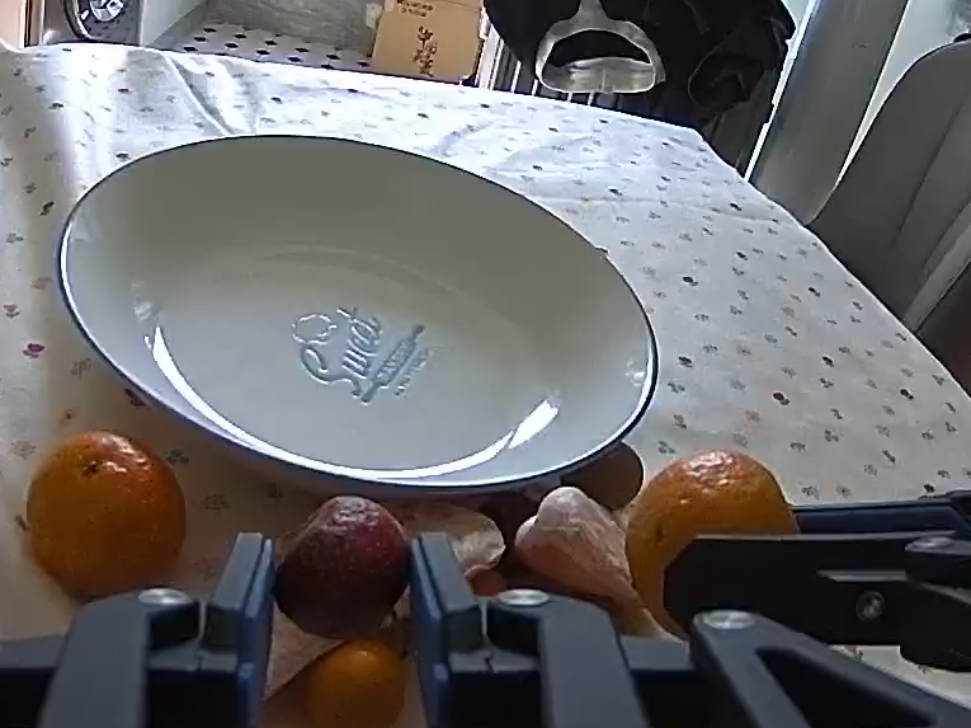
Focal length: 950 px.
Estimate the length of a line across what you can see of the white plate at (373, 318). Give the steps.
Real size ≈ 20.5 cm
Edges: (69, 219), (645, 407)
Apparent size = sqrt((645 - 69)^2 + (407 - 219)^2) = 606 px
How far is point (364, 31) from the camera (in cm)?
287.3
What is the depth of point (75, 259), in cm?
30.2
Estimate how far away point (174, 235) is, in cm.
35.5
